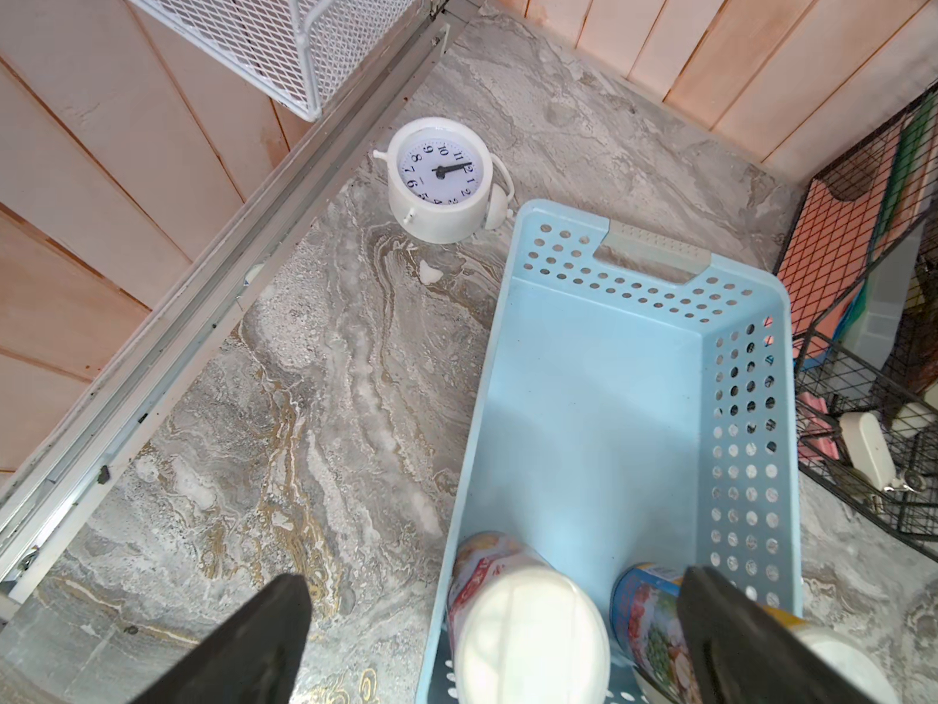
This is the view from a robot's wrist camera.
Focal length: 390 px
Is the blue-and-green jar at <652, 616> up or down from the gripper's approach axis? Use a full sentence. To aim directly at the blue-and-green jar at <652, 616>, the end effector must shift, in its own frame, down.
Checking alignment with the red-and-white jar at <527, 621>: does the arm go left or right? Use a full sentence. To bring the tool in line with the red-and-white jar at <527, 621>, nudge it right.
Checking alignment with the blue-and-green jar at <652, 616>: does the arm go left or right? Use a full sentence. To bring the tool in line with the blue-and-green jar at <652, 616>, nudge it right.
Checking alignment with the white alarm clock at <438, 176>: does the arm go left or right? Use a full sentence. To bring the tool in line with the white alarm clock at <438, 176>, nudge it left.
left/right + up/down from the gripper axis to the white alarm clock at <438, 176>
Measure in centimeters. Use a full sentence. Aligning the claw with the white alarm clock at <438, 176> in the gripper's frame takes 4.6 centimeters to the left and 6.7 centimeters up.
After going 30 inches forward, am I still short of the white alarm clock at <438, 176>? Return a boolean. False
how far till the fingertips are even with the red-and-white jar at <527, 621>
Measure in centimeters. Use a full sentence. The forward distance from the fingertips along the approach axis to the red-and-white jar at <527, 621> is 3.7 centimeters.
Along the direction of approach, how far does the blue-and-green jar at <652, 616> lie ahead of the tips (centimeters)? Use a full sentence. The approach-axis offset between the TCP and the blue-and-green jar at <652, 616> is 8.6 centimeters.
